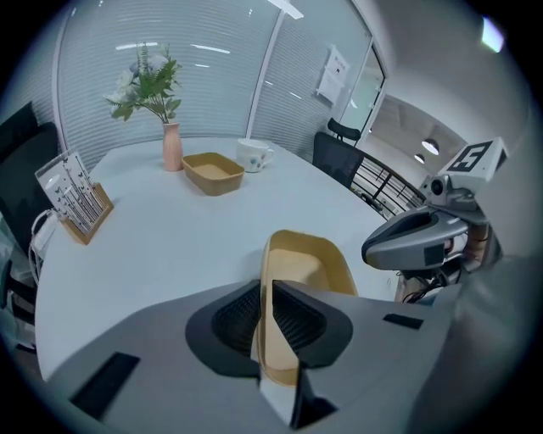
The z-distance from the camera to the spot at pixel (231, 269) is 16.8 centimeters.
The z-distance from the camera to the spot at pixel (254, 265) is 18.1 centimeters.
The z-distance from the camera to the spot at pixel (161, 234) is 16.9 centimeters.
